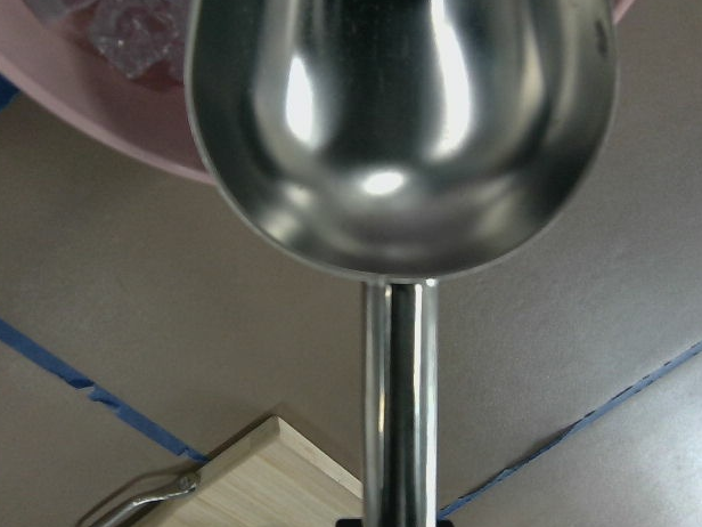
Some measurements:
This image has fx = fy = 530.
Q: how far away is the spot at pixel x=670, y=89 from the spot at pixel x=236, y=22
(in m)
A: About 0.244 metres
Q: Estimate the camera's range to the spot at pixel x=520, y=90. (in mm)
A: About 146 millimetres
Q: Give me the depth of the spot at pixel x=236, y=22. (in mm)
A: About 139 millimetres
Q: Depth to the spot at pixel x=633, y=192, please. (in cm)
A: About 30.5 centimetres
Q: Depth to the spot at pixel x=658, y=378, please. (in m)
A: About 0.394 metres
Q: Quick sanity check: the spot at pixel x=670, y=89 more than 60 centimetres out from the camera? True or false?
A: False
